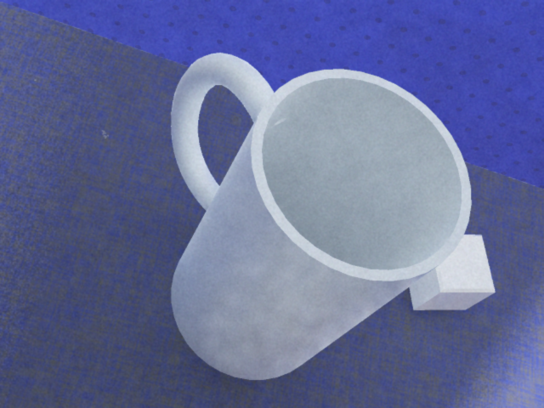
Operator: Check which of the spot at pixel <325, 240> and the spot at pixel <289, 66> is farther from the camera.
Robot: The spot at pixel <289, 66> is deeper.
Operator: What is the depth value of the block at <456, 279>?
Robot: 30.2 cm, roughly.
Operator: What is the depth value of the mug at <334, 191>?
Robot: The mug at <334, 191> sits about 27.0 cm away.
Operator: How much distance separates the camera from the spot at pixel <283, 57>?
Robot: The depth is 83.9 cm.
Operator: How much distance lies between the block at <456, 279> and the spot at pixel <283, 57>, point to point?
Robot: 57.5 cm
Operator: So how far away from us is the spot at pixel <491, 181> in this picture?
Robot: That's 36.5 cm.
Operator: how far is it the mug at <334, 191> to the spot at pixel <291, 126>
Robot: Just about 4.4 cm.
